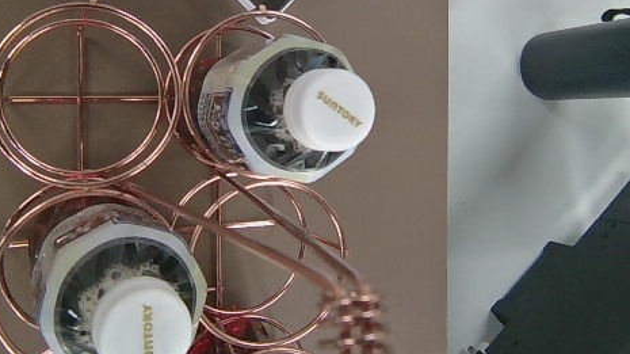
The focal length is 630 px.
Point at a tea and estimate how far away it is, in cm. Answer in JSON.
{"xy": [329, 109], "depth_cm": 23.3}
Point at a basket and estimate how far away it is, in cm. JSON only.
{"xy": [79, 95], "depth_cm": 40.1}
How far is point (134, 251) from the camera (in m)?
0.239
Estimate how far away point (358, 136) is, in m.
0.237
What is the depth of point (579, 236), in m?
0.674
